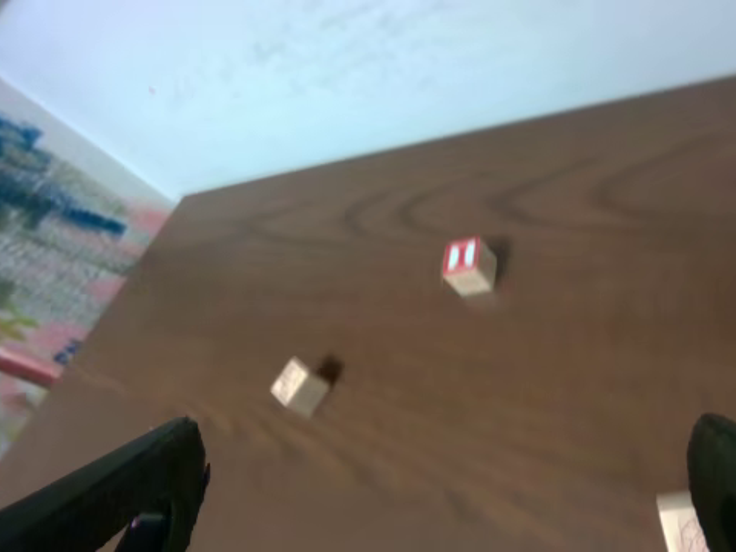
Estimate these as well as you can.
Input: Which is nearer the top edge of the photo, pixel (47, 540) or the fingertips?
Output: The fingertips are nearer the top of the photo than pixel (47, 540).
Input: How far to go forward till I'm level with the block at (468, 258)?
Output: Something like 27.2 cm.
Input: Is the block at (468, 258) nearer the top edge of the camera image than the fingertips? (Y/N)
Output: Y.
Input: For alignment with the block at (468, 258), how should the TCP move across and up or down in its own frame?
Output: It's 2.0 cm to the right and 7.3 cm down.
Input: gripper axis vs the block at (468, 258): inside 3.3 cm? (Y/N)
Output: N
